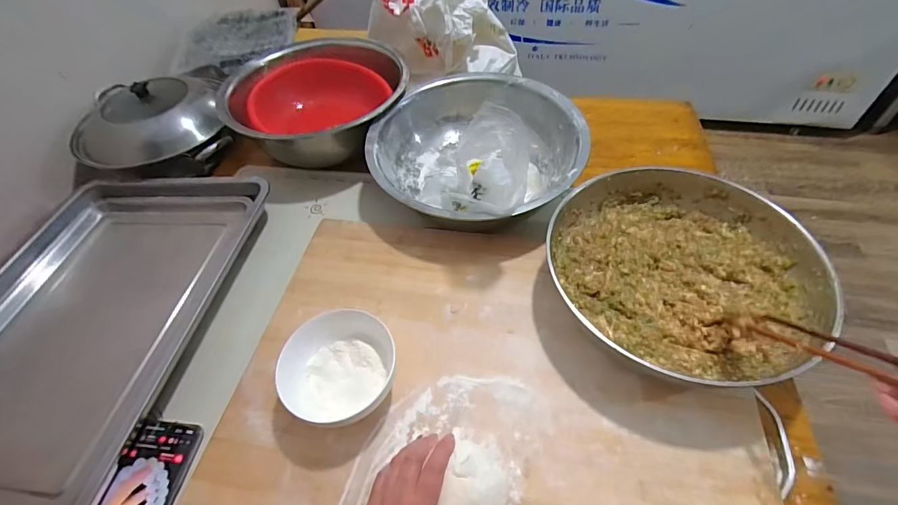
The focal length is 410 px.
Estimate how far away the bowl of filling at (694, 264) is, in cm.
51.9
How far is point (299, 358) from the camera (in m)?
0.43
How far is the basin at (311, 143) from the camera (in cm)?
81.5
